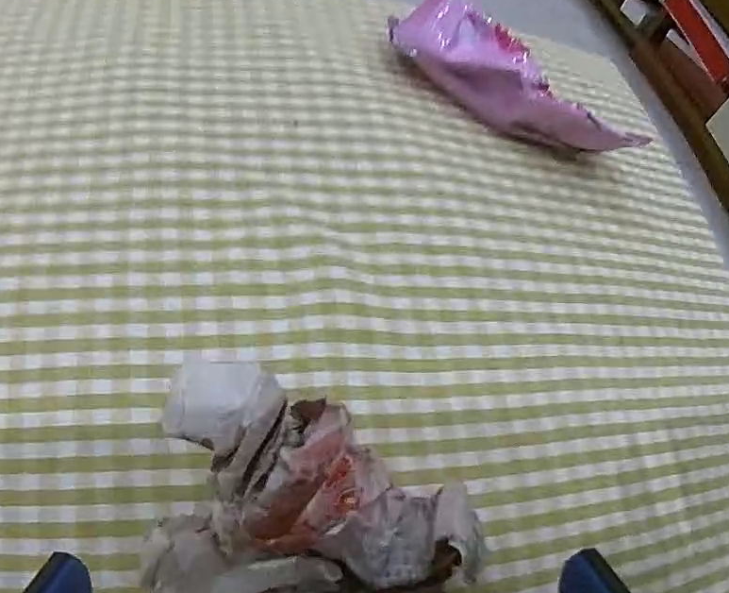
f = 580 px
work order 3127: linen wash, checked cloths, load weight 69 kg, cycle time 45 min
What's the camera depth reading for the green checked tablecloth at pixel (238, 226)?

21.0 centimeters

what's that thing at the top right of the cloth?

it's a shiny, crumpled pink wrapper.

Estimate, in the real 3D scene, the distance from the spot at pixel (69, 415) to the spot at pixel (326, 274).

10.1 centimeters

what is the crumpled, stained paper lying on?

on the checked cloth

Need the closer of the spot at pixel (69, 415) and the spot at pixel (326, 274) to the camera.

The spot at pixel (69, 415)

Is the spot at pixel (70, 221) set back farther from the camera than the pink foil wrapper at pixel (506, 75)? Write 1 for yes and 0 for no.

0

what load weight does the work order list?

69 kg

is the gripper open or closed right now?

it's open

